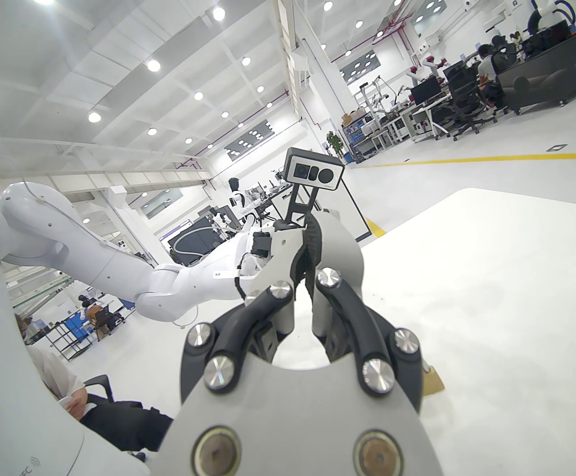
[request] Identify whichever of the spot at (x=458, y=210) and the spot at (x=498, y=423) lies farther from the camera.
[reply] The spot at (x=458, y=210).
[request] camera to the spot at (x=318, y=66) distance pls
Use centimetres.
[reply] 472.1 centimetres.
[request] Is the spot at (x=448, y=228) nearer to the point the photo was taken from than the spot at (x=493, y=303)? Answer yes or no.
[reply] No.
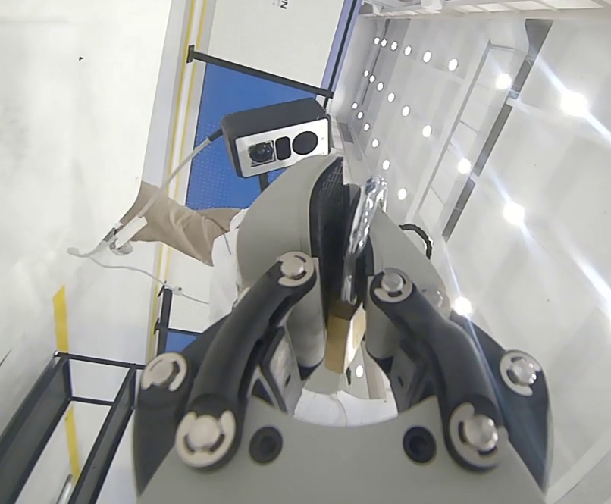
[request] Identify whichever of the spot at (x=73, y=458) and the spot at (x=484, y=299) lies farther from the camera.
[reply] The spot at (x=484, y=299).
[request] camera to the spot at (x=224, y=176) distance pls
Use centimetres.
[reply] 334.1 centimetres.
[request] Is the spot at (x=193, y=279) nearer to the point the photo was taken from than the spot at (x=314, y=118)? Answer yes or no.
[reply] No.
